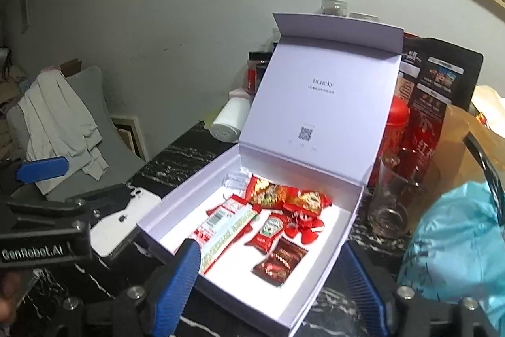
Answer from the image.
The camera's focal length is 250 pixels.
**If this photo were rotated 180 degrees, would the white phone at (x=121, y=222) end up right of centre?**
Yes.

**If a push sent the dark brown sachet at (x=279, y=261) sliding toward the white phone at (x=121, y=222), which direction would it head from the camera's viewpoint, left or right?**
Left.

